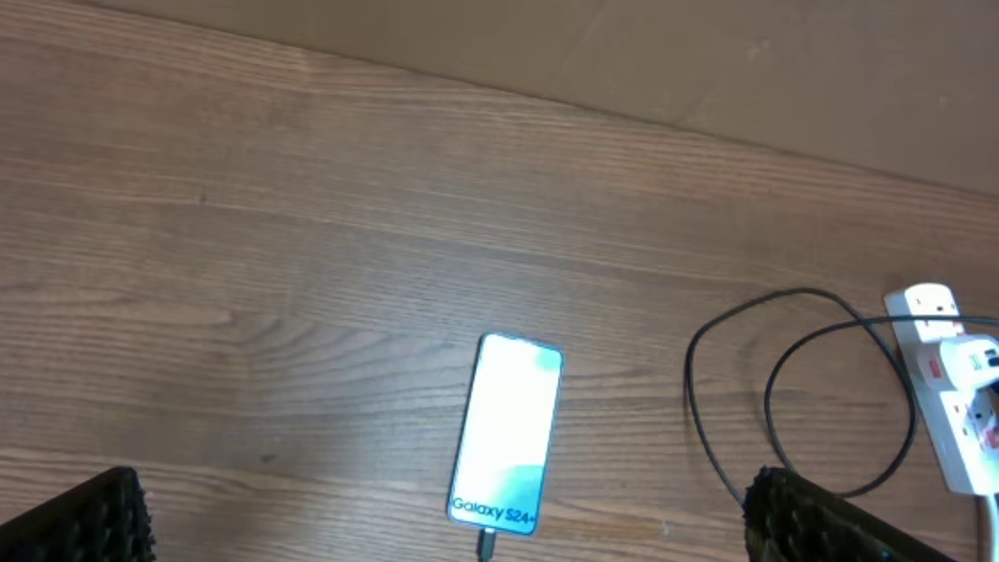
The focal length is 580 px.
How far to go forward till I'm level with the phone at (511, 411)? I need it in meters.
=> 0.328 m
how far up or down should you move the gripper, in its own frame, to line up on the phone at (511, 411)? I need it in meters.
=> 0.230 m down
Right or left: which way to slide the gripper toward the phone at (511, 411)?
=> right
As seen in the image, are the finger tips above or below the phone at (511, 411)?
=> below
